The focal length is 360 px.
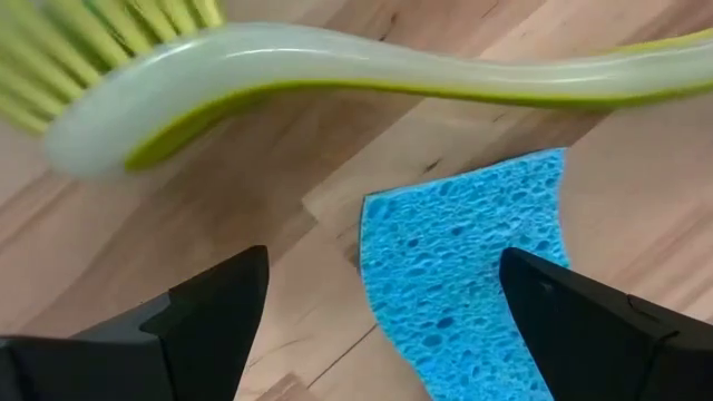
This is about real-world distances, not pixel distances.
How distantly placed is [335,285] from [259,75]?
69 millimetres

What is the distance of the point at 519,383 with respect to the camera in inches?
4.42

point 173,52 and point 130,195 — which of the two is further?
point 130,195

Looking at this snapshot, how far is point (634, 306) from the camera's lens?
7.0 cm

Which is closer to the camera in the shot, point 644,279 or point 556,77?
point 556,77

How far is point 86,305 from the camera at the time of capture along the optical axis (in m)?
0.11

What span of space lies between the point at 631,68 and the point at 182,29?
0.12 m

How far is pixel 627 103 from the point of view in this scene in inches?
4.13

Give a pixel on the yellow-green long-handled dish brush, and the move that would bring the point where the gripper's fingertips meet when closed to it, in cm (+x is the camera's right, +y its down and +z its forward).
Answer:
[333,77], offset (-1.7, -5.2, -1.5)

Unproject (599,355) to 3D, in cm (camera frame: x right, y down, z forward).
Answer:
(4.7, 3.0, 7.0)

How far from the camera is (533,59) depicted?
0.388 ft

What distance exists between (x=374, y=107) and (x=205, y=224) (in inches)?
2.56

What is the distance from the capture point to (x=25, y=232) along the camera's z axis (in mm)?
108

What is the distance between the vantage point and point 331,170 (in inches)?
4.56

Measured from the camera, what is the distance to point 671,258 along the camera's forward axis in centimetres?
13.2

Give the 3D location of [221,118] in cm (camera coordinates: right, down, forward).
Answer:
(-4.2, -2.6, 10.8)

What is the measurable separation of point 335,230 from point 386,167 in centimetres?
2.6

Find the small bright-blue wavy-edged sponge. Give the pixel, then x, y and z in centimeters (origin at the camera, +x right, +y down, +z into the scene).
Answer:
[468, 267], at (3.2, 1.9, 10.6)

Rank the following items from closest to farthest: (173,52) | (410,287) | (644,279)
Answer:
(173,52) < (410,287) < (644,279)
